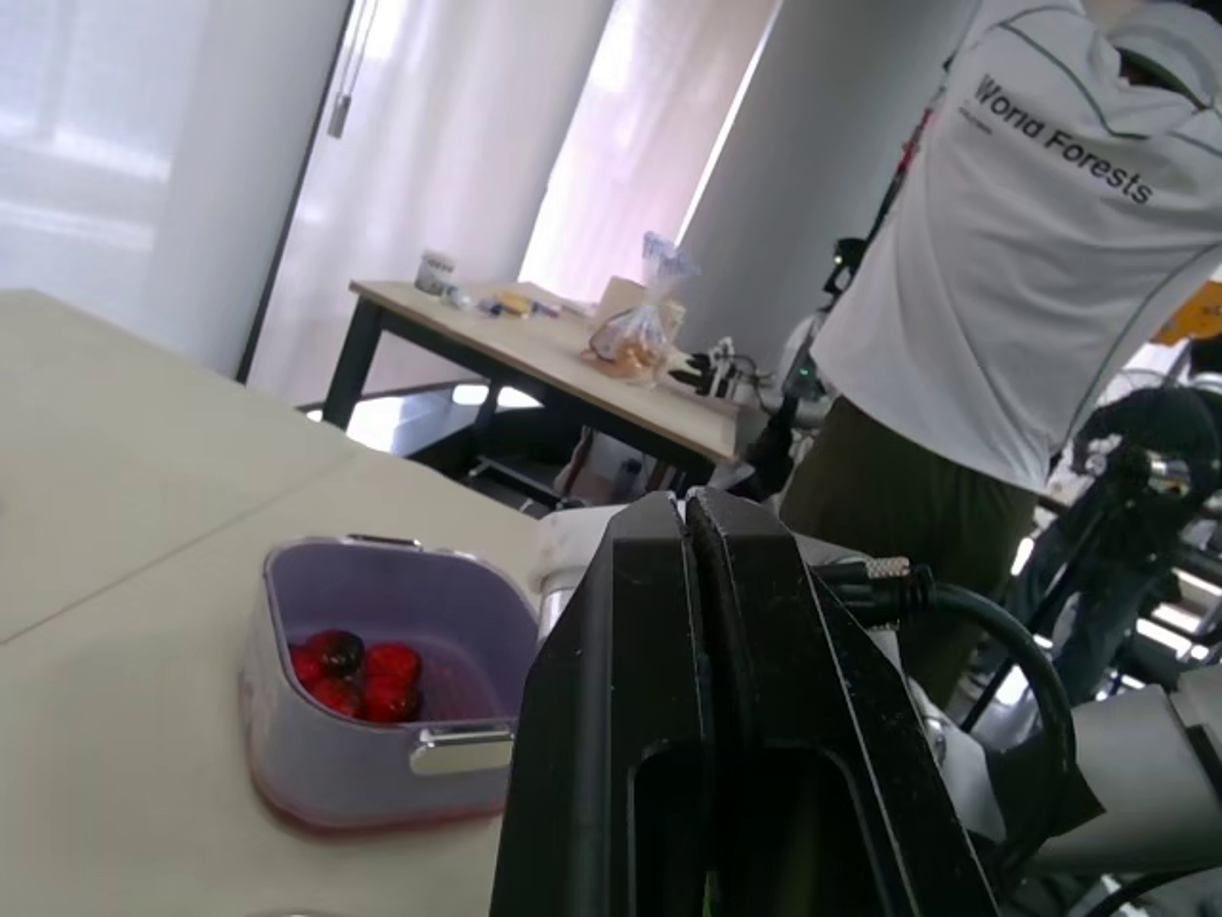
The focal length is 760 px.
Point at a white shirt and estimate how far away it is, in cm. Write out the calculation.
Pixel: (1030, 232)
Opposite edges: (942, 455), (1126, 82)
Span in pixels = √((1126 − 942)² + (455 − 82)²) = 416 px
True span ≈ 48.3 cm
Distance from the camera = focal length × true span / span in pixels = 760 × 48.3 / 416 = 88.2 cm
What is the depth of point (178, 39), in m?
0.95
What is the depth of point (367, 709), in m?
0.37
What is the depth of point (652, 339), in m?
1.70
